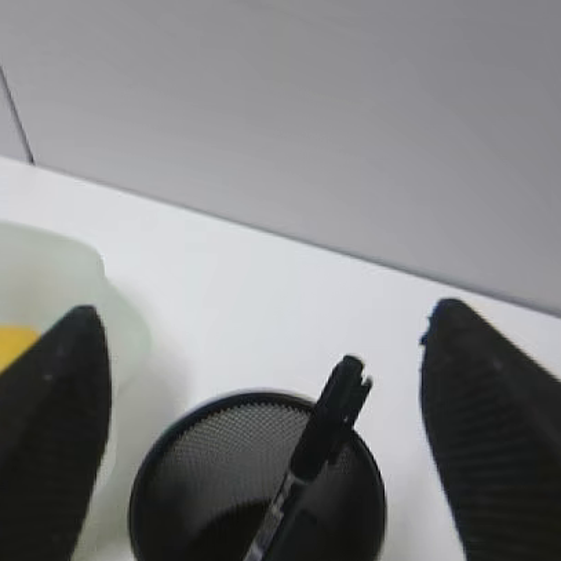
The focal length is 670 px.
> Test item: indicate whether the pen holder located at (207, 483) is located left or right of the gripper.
left
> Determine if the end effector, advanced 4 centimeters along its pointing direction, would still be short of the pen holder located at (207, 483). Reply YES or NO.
YES
